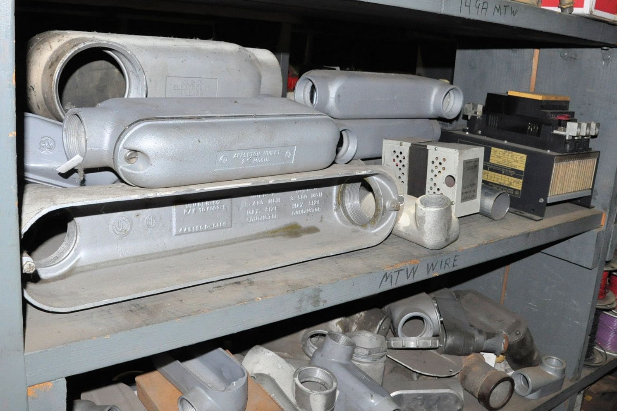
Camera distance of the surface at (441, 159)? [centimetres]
93.4 centimetres.

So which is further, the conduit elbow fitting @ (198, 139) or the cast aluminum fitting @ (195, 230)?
The cast aluminum fitting.

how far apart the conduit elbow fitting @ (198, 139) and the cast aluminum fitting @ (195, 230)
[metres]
0.165 metres.

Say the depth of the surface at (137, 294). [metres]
0.655 metres.

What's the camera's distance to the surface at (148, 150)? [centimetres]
63.2 centimetres.

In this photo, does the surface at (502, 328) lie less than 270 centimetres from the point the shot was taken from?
Yep.

